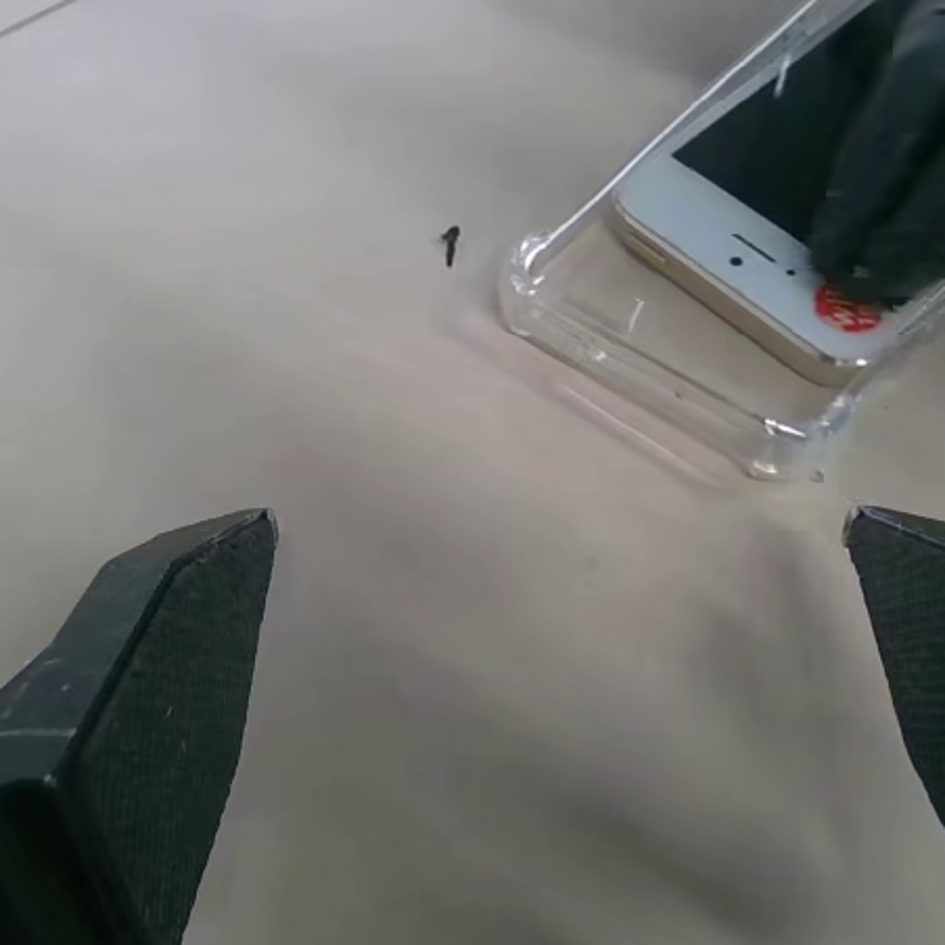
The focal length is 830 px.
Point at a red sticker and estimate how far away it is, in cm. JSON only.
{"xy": [856, 318], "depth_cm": 12.6}
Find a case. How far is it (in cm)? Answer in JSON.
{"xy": [582, 297], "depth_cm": 13.7}
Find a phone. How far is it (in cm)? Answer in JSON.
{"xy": [716, 208], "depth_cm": 13.9}
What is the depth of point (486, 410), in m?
0.133
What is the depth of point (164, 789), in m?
0.067
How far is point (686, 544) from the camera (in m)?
0.120
